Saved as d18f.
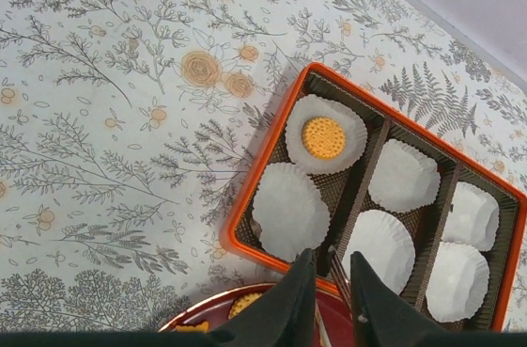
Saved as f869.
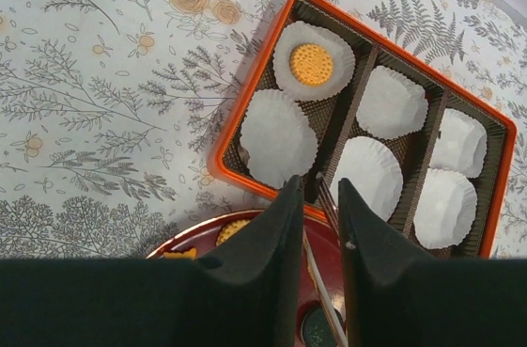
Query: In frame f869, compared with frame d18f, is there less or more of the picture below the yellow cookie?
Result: More.
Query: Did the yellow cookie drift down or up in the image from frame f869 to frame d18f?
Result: Down.
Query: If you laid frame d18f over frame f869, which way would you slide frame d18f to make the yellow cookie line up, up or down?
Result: Up.
